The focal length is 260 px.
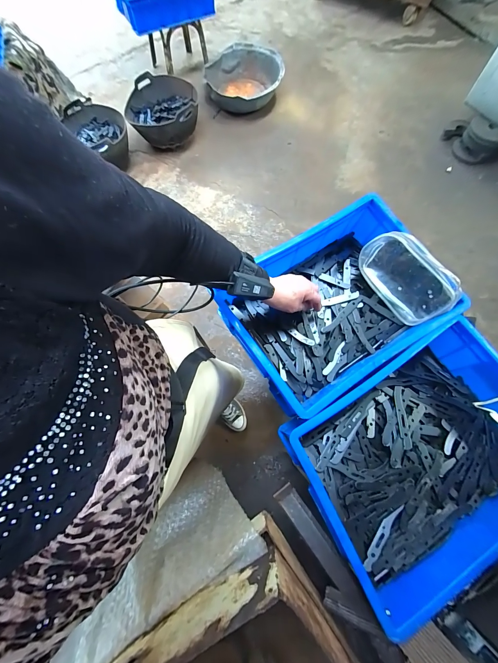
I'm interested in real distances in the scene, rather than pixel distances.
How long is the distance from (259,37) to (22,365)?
9.139 feet

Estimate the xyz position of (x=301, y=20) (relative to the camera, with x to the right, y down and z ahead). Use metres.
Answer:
(0.381, -2.236, 1.892)

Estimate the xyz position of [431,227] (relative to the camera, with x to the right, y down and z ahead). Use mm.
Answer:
(1056, -600, 1521)

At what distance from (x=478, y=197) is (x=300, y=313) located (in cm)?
168.7

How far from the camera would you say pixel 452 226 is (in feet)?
4.870

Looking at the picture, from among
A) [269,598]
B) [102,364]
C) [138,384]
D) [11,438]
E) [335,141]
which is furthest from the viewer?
[335,141]

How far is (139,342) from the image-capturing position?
0.265 meters

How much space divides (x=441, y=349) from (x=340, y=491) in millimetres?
364

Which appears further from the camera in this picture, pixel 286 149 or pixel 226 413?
pixel 286 149

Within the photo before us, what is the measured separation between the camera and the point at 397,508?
0.448 meters

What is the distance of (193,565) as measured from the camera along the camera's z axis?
42.0 centimetres

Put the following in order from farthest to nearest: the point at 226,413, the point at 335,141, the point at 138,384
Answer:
the point at 335,141 → the point at 226,413 → the point at 138,384

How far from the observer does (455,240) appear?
1.461m

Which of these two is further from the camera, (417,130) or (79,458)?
(417,130)

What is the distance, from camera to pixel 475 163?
5.006 feet

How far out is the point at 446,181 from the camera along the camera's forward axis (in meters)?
1.541

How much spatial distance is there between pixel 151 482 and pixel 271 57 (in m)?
2.348

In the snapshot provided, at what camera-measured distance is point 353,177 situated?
60.56 inches

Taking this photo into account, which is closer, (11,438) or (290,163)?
(11,438)

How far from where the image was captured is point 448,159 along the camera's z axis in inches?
61.45

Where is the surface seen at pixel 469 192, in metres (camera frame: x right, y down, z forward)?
(1.267, -0.802, 1.514)

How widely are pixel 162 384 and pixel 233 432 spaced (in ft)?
3.092

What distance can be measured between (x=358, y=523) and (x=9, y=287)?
1.856 ft
